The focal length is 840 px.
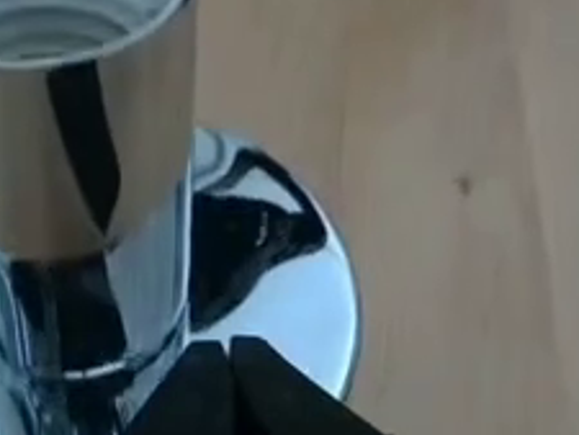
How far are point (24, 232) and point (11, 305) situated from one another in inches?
0.59

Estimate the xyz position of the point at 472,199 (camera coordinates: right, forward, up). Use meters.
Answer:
(0.039, 0.193, 0.004)

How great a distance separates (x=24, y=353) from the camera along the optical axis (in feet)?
0.39

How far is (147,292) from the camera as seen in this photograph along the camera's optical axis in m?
0.12

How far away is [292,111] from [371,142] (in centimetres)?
2.1

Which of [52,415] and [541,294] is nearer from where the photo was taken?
[52,415]

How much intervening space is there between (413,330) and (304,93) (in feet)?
0.24

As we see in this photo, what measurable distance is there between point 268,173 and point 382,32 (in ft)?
0.26

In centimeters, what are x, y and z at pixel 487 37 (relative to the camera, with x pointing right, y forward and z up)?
(5.2, 23.8, 4.9)

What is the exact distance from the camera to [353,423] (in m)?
0.08

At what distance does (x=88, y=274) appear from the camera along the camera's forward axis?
4.25 inches

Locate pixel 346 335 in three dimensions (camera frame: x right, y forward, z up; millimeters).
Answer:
(9, 153, -21)

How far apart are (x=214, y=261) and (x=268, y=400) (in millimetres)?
71

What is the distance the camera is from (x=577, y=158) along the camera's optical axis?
8.10 inches

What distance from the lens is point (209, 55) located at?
22.4 centimetres

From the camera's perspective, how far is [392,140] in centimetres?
20.5

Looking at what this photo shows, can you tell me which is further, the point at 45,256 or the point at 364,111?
the point at 364,111

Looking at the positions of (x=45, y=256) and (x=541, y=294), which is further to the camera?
(x=541, y=294)

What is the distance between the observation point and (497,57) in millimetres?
232

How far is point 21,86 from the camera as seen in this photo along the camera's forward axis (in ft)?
0.29

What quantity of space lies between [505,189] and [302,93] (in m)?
0.05
